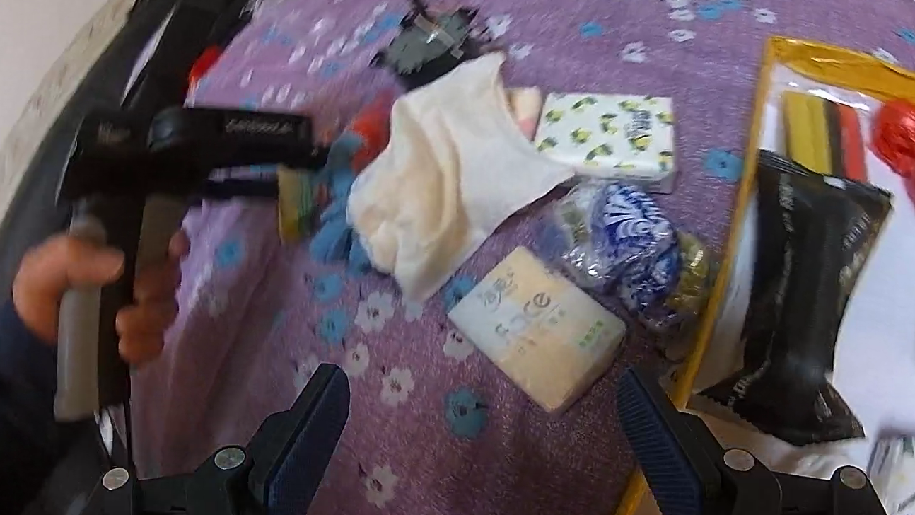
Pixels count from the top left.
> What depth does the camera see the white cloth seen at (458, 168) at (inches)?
8.8 inches
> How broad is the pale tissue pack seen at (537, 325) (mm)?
67 millimeters
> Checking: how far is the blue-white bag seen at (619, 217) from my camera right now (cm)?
18.1 centimeters
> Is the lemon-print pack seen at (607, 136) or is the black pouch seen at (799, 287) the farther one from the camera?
The lemon-print pack
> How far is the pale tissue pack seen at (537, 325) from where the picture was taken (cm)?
18.0 centimeters
